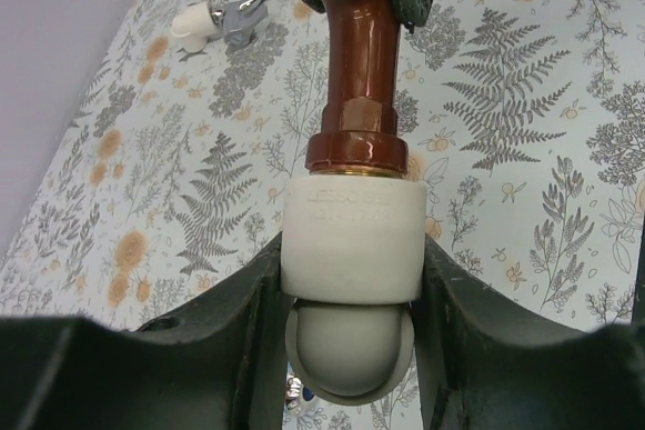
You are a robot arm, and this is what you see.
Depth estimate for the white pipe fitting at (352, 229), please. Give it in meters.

0.097 m.

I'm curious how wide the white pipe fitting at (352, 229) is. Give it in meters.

0.032 m.

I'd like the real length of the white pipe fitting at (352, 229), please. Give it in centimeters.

5.6 cm.

